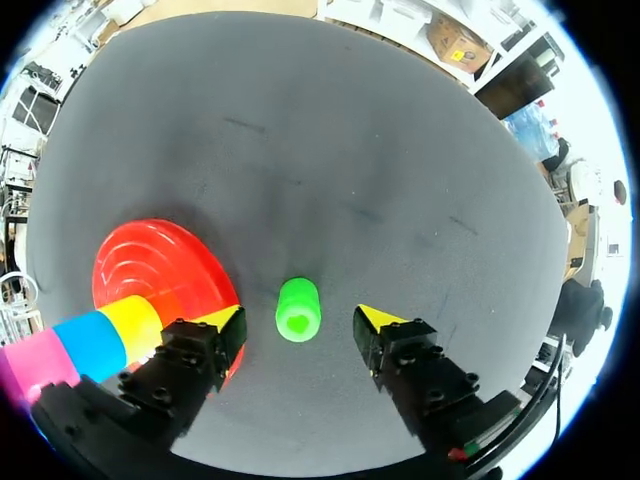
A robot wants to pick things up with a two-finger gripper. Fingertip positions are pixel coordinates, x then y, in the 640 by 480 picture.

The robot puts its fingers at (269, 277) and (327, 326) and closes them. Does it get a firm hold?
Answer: Yes

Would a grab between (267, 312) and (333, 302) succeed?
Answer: Yes

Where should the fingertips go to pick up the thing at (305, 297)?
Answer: [[263, 301], [335, 303]]

